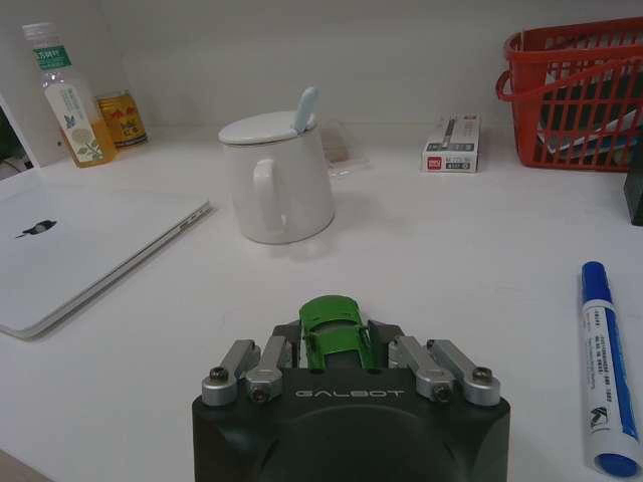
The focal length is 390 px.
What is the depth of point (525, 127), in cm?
39.3
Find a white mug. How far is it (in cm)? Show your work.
Location: (278, 176)
Endpoints: (230, 187), (327, 168)
Span in the image = sqrt((327 - 230)^2 + (187 - 168)^2) = 99 px
True span ≈ 8.5 cm
Distance = focal length * true span / span in the image = 390 * 8.5 / 99 = 33.5 cm
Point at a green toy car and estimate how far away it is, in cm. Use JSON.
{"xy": [334, 327], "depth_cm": 22.9}
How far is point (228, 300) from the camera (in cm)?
29.2
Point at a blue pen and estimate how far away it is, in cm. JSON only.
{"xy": [605, 367], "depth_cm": 18.7}
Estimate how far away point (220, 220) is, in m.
0.406
